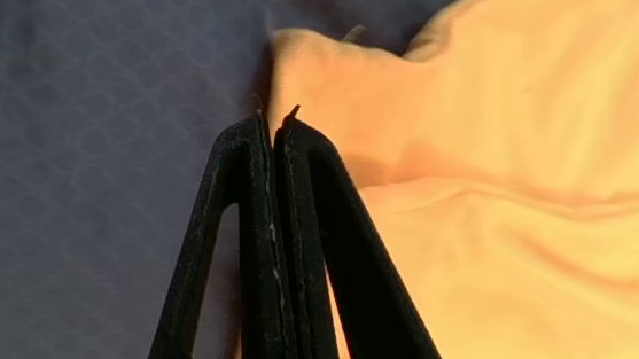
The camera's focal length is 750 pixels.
The camera sees the spot at pixel (211,119) at a depth of eight inches.
Between the spot at pixel (496,78) and the spot at pixel (164,98), the distance is five inches.
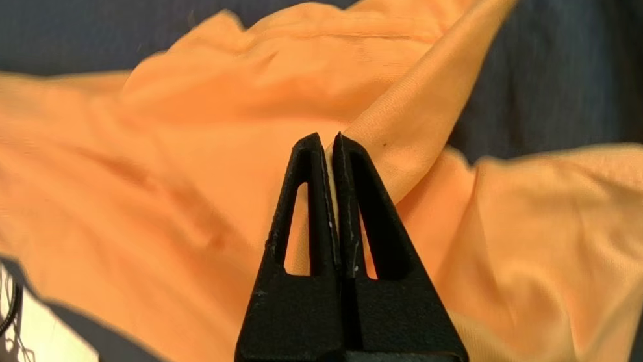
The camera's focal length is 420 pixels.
The camera sees the spot at pixel (383,71) at a depth of six inches.
Between the spot at pixel (140,92) and the spot at pixel (383,71), the distance is five inches.
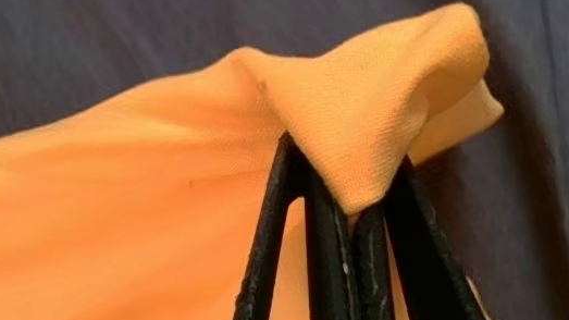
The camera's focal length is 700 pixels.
The camera sees the spot at pixel (547,66) at a depth of eight inches.
Between the spot at pixel (46,56) and the spot at pixel (173,258), the distance is five inches.
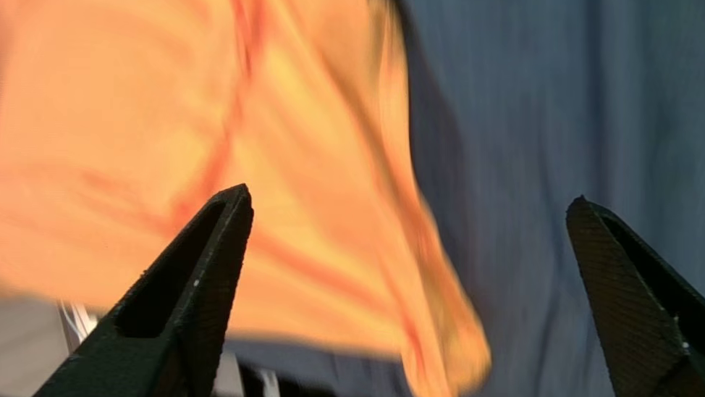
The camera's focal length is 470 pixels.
The camera sees the spot at pixel (314,66) at a depth of nine inches.
Between the spot at pixel (314,66) and the spot at pixel (336,213), the distance is three inches.
